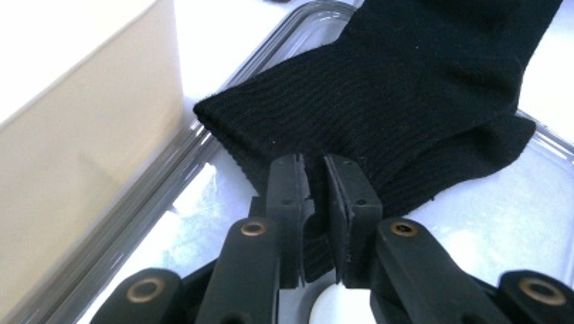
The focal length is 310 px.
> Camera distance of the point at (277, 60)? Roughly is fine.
It's roughly 16 centimetres from the lens.
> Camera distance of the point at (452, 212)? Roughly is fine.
It's roughly 15 centimetres from the lens.
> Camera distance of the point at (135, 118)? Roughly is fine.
It's roughly 10 centimetres from the lens.
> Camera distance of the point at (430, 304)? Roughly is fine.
It's roughly 5 centimetres from the lens.
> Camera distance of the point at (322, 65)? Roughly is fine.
It's roughly 14 centimetres from the lens.
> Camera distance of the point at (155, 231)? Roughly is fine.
It's roughly 12 centimetres from the lens.
